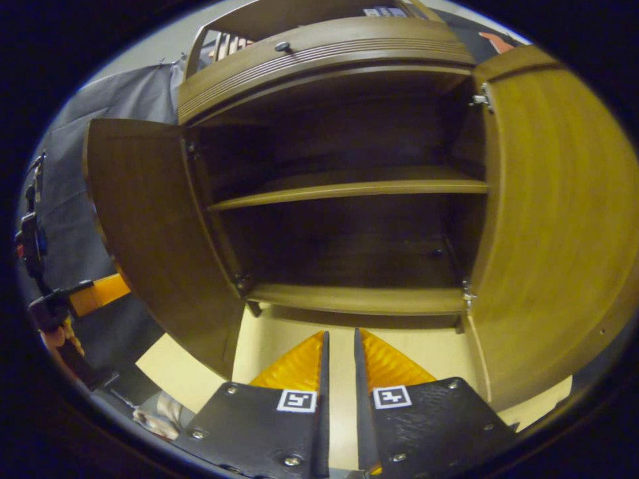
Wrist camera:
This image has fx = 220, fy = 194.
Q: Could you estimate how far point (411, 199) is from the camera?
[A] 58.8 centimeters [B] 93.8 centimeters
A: [A] 58.8 centimeters
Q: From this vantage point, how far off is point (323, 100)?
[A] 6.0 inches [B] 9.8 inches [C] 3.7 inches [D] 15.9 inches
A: [D] 15.9 inches
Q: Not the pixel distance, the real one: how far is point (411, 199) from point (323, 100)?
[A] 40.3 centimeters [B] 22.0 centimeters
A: [A] 40.3 centimeters
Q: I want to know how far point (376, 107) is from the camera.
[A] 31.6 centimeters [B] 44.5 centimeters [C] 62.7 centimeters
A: [B] 44.5 centimeters
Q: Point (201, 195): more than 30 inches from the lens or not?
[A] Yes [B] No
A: [B] No
